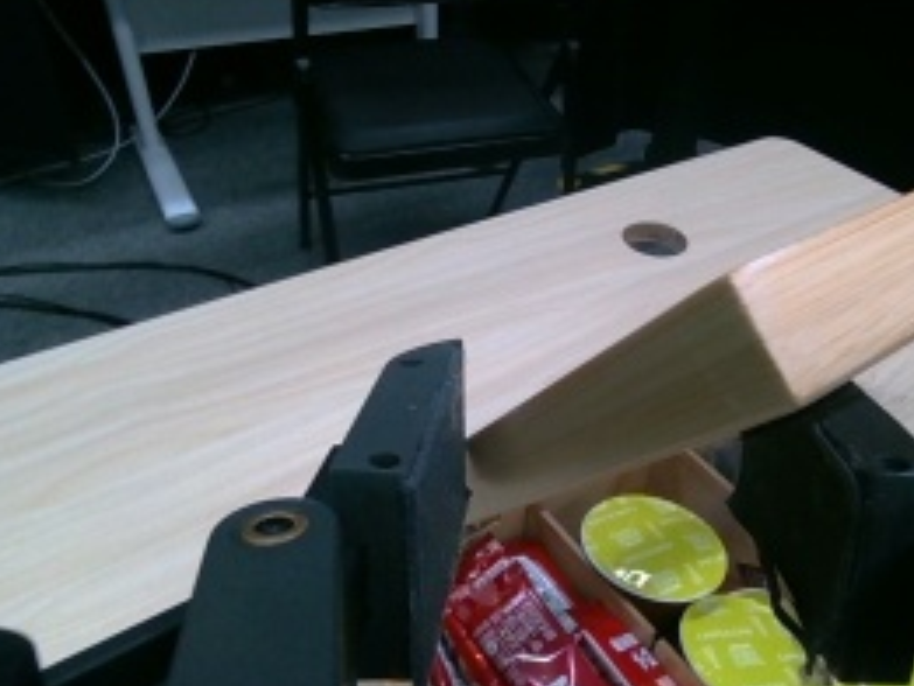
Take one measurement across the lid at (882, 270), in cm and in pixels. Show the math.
Real size ≈ 1.2 cm
Opposite edges: (858, 215), (912, 337)
Size in pixels = √((912 − 858)² + (337 − 215)²) = 133 px
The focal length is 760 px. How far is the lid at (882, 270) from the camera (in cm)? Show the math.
Depth = focal length × real size / size in pixels = 760 × 1.2 / 133 = 6.9 cm
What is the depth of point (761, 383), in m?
0.066
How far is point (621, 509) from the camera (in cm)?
28.7
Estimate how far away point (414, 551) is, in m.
0.077
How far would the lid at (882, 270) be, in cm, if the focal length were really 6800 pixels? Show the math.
Depth = focal length × real size / size in pixels = 6800 × 1.2 / 133 = 61.4 cm
